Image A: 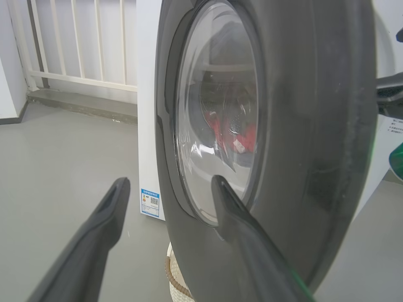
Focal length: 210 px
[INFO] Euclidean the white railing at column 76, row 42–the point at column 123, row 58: 13.0 inches
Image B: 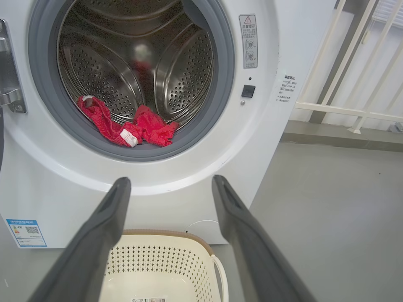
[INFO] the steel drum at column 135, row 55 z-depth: 25.0 inches
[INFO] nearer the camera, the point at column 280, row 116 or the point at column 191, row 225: the point at column 280, row 116
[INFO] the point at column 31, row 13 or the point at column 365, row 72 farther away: the point at column 365, row 72
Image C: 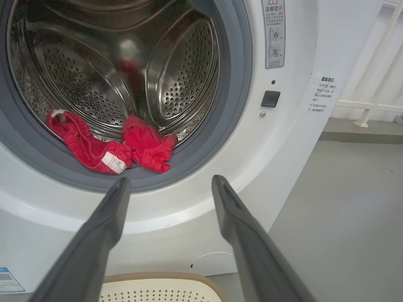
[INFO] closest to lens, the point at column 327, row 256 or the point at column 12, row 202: the point at column 12, row 202
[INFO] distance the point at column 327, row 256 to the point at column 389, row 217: 16.9 inches
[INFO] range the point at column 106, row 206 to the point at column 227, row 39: 9.3 inches
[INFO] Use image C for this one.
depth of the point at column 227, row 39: 9.7 inches
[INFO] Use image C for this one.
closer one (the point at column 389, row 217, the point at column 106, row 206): the point at column 106, row 206
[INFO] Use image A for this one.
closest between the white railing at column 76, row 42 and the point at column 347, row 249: the point at column 347, row 249
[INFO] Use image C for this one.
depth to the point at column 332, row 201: 35.6 inches
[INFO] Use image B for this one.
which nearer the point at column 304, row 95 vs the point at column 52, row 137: the point at column 52, row 137
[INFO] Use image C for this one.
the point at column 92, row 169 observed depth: 12.3 inches
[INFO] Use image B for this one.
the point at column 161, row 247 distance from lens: 18.9 inches
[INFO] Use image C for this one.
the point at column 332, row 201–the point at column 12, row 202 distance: 41.7 inches
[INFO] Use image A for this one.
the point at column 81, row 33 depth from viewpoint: 47.2 inches
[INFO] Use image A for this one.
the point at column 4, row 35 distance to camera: 42.6 inches
